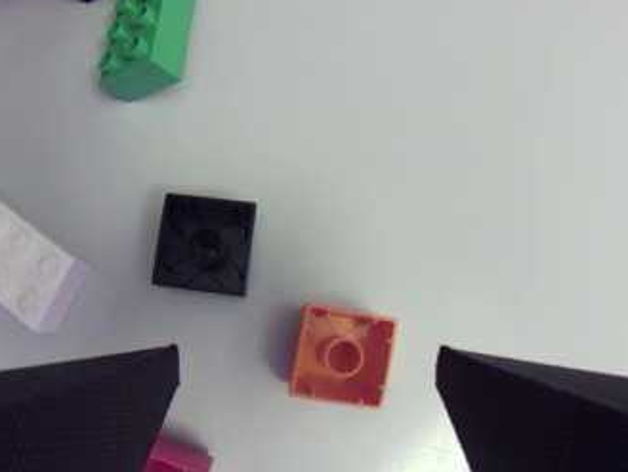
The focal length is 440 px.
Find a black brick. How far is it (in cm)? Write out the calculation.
Pixel: (205, 243)
Opposite edges: (198, 292), (210, 197)
Span in pixels = √((210 - 198)² + (292 - 197)²) = 96 px
Actual span ≈ 3.2 cm
Distance = focal length × actual span / span in pixels = 440 × 3.2 / 96 = 14.7 cm
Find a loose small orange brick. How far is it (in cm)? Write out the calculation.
Pixel: (346, 354)
Opposite edges: (296, 348), (389, 366)
Span in pixels = √((389 - 296)² + (366 - 348)²) = 95 px
Actual span ≈ 3.2 cm
Distance = focal length × actual span / span in pixels = 440 × 3.2 / 95 = 14.8 cm
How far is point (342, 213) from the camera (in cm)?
17.1
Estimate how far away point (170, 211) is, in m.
0.14
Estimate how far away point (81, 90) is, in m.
0.17
